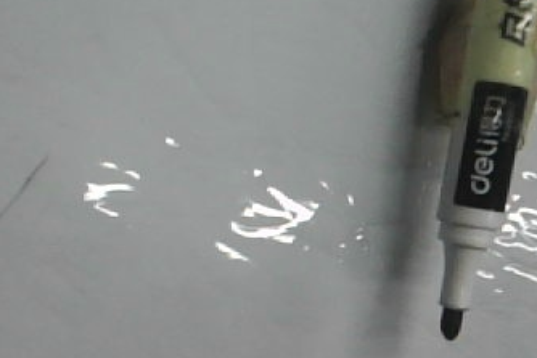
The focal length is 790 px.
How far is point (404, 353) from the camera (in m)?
0.207
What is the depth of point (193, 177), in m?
0.186
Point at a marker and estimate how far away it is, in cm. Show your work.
Pixel: (500, 39)
Opposite edges: (443, 76), (534, 101)
Span in pixels = √((534 − 443)² + (101 − 76)²) = 94 px
Real span ≈ 2.2 cm
Depth = focal length × real span ÷ span in pixels = 790 × 2.2 ÷ 94 = 18.5 cm
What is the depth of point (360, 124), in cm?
19.8
